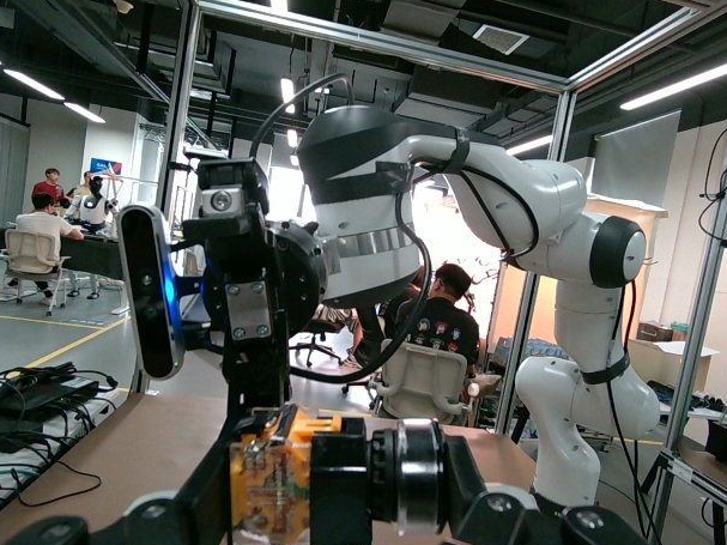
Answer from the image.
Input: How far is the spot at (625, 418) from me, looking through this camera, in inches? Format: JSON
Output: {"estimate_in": 29.8}
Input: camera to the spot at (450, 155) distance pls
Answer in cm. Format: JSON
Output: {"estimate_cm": 49.9}
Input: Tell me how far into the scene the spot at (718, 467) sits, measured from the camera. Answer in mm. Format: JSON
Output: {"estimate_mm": 1587}
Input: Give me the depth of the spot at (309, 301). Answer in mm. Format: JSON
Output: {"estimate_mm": 343}
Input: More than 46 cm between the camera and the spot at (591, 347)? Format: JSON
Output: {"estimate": true}
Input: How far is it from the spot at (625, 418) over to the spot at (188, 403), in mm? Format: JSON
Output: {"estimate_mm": 1167}
